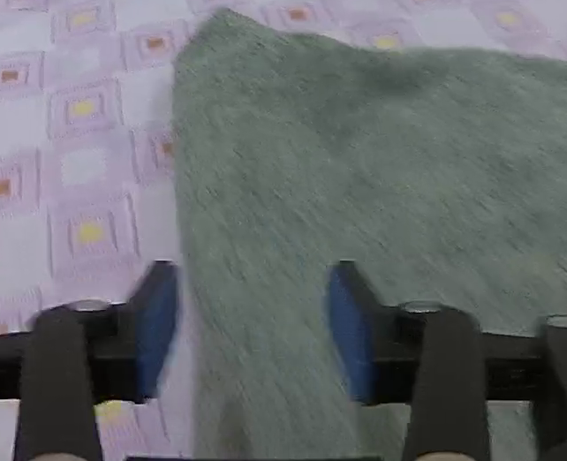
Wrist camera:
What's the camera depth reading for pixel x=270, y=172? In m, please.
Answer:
0.247 meters
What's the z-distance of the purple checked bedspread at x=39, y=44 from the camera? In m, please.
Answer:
0.344 meters
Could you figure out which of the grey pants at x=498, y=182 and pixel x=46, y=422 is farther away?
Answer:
The grey pants at x=498, y=182
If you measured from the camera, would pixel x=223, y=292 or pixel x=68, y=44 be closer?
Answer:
Pixel x=223, y=292
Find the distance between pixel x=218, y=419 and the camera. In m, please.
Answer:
0.195 meters
